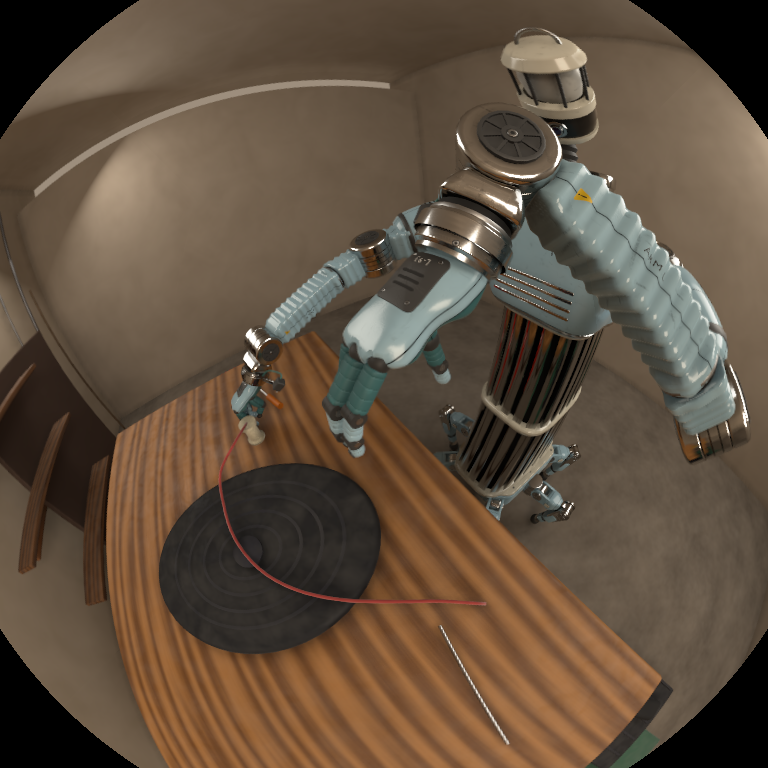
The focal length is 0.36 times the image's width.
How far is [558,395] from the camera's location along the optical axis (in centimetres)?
59.2

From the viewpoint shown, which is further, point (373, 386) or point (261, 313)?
point (261, 313)

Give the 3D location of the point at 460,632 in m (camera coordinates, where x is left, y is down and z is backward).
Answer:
(-0.112, 0.364, -0.274)

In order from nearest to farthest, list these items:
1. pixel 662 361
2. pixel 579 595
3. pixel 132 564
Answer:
pixel 662 361 → pixel 132 564 → pixel 579 595

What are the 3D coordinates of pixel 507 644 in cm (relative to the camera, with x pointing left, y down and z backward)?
(-18.2, 38.3, -24.3)

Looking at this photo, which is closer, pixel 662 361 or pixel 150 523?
pixel 662 361

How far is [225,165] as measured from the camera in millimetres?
1344

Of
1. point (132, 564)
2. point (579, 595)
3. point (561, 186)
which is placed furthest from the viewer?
point (579, 595)

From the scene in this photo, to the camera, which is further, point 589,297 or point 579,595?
point 579,595

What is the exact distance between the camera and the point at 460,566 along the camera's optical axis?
35.6 cm

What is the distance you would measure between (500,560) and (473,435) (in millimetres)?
559

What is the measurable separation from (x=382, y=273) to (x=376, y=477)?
43.8 centimetres

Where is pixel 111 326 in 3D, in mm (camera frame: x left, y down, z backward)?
(2219, -468, -1409)

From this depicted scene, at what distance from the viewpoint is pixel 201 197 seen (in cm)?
139.0

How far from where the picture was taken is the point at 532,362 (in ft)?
1.996

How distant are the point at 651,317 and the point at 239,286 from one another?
8.024 ft

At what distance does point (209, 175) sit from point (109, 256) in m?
0.983

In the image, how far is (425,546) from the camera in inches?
15.35

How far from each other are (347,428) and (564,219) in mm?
185

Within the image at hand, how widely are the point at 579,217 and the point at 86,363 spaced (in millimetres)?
2952

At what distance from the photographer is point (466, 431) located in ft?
3.717

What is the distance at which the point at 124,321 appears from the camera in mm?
1475

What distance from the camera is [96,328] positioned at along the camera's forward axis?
1.316m
